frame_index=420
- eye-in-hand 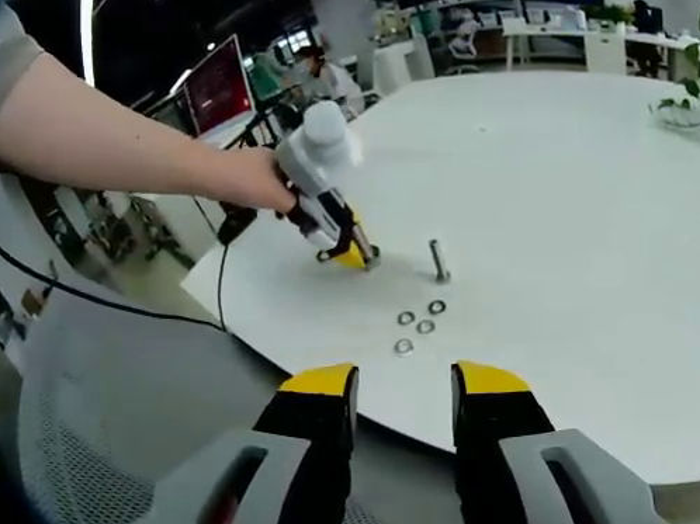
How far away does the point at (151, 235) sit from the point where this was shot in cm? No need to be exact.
341 cm

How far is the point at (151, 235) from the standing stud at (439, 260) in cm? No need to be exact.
422 cm

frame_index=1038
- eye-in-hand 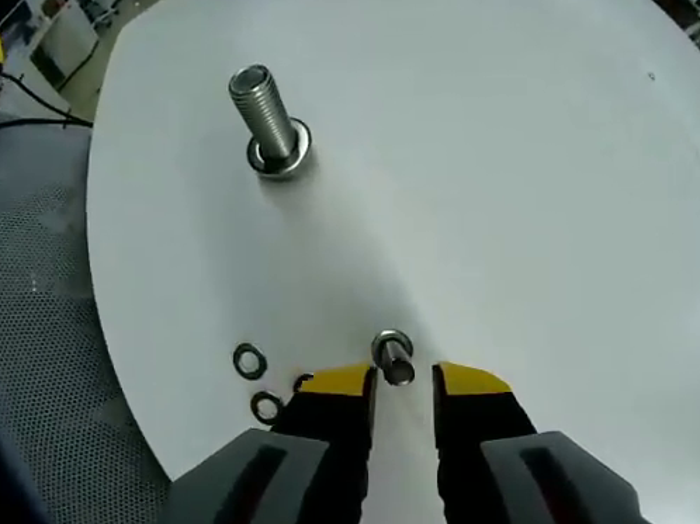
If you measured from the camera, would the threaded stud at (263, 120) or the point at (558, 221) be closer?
the threaded stud at (263, 120)

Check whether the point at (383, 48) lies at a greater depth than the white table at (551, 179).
yes

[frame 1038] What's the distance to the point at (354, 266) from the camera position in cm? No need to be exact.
15 cm

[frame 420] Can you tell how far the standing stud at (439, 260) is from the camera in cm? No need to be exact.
31 cm

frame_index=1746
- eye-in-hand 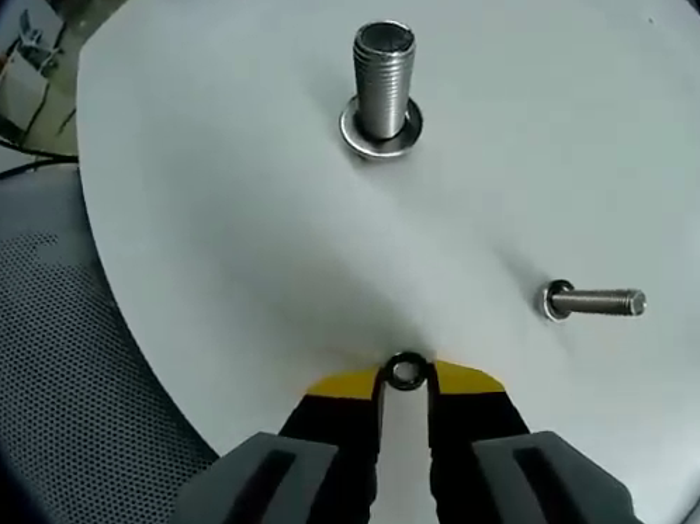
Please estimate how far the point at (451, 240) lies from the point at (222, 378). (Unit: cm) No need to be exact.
13 cm

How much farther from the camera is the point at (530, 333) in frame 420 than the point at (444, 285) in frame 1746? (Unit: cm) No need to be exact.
11 cm

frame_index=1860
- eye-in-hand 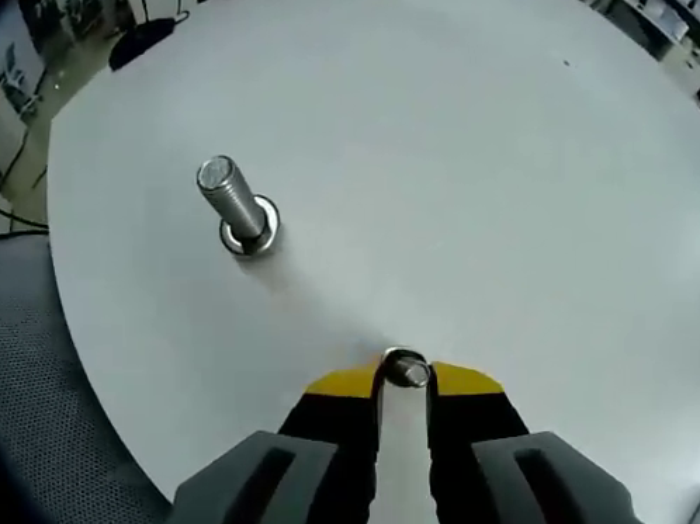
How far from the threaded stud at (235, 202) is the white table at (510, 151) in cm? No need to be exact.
20 cm

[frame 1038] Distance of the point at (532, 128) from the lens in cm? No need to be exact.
16 cm

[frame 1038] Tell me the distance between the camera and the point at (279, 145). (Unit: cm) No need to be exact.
14 cm

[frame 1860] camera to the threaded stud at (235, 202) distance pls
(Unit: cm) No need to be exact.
13 cm

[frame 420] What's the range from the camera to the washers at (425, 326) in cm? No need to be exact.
30 cm

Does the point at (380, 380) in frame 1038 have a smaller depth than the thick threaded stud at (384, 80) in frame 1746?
no

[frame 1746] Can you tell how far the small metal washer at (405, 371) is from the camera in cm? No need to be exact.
13 cm

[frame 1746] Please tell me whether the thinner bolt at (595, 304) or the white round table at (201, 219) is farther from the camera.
the white round table

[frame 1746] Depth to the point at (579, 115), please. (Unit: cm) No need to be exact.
13 cm

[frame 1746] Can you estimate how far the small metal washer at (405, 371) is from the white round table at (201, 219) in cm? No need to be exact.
13 cm

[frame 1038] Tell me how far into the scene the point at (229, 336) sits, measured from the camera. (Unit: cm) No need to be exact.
15 cm

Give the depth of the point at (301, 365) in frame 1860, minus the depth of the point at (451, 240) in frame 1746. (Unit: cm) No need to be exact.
2 cm

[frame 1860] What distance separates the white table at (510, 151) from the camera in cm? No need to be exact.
20 cm

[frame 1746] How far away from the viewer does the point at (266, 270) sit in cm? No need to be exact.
14 cm

